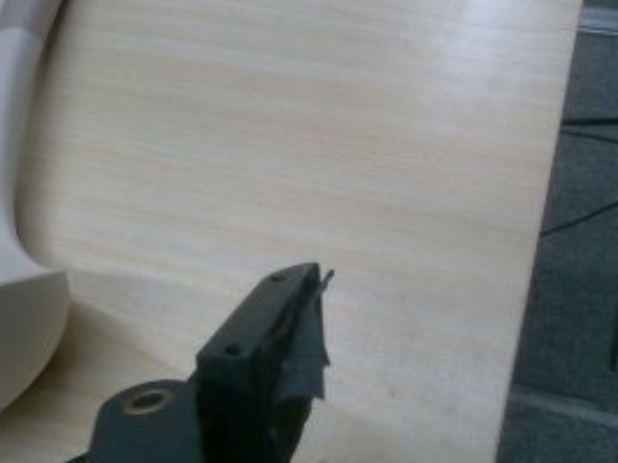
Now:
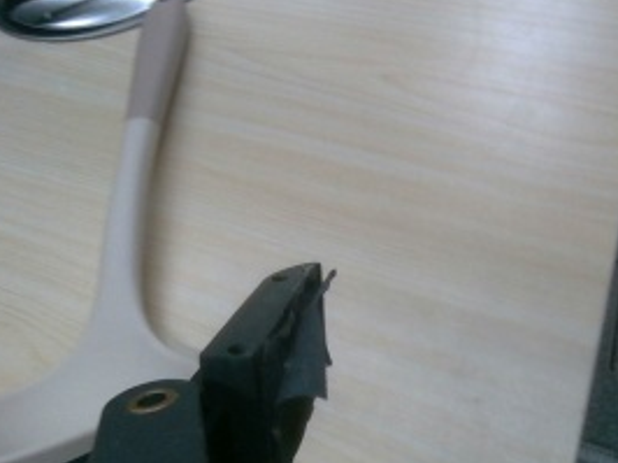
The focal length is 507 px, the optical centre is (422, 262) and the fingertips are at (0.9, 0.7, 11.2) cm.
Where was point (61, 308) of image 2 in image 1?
out of view
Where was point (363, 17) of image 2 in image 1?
out of view
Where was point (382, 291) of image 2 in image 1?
[297, 195]
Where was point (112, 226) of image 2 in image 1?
out of view
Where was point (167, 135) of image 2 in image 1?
[53, 52]
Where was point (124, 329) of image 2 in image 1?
out of view
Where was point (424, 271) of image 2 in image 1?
[344, 171]
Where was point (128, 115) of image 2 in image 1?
[0, 25]
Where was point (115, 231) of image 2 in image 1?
out of view
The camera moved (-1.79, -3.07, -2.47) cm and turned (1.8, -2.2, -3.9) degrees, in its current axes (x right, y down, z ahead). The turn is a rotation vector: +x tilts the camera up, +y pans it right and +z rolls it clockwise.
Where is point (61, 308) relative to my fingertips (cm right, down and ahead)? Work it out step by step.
Same point in image 1: out of view, so can't triangulate
Estimated depth ≈ 19.9 cm
Right of the camera = (x - centre x) · depth / focal length = (61 - 422) · 19.9 / 507 = -14.2 cm
Down from the camera = (y - centre y) · depth / focal length = (308 - 262) · 19.9 / 507 = 1.8 cm
Offset = (right, down, depth) - fingertips = (-14.2, 1.8, 19.9) - (0.9, 0.7, 11.2) = (-15.1, 1.1, 8.7) cm
Would the fingertips close on that exact spot? no
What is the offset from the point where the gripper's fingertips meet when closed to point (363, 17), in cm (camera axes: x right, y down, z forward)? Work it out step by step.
Same point in image 1: out of view, so can't triangulate
Estimated depth ≈ 29.1 cm
Right of the camera = (x - centre x) · depth / focal length = (363 - 422) · 29.1 / 507 = -3.4 cm
Down from the camera = (y - centre y) · depth / focal length = (17 - 262) · 29.1 / 507 = -14.1 cm
Offset = (right, down, depth) - fingertips = (-3.4, -14.1, 29.1) - (0.9, 0.7, 11.2) = (-4.3, -14.8, 17.9) cm
Would the fingertips close on that exact spot? no
